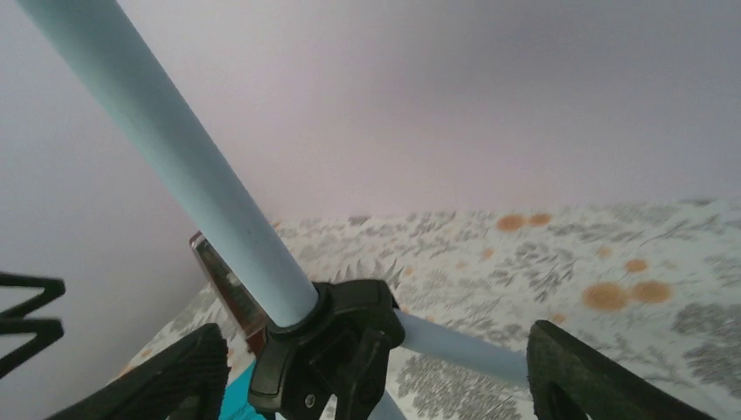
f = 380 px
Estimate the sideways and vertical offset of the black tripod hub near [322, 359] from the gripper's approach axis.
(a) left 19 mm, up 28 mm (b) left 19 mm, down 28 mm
(b)
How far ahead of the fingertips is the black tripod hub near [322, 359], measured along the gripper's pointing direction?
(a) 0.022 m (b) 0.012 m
(a)
